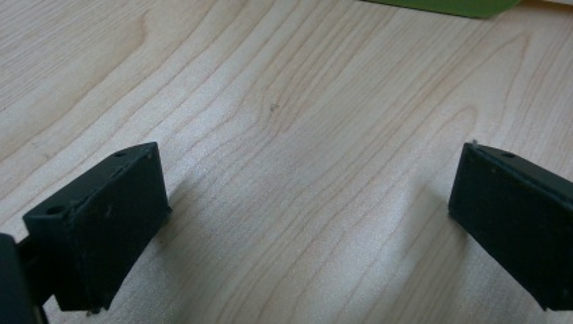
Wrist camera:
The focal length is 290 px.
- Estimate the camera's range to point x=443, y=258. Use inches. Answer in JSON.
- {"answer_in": 4}
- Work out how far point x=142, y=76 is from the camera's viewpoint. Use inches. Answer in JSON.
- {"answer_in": 5}
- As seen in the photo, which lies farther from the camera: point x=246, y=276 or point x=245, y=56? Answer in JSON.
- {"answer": "point x=245, y=56"}
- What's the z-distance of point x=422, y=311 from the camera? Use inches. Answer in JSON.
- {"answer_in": 3}
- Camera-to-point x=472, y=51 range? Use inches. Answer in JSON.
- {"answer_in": 5}
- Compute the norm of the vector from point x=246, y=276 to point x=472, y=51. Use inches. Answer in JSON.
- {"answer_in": 5}
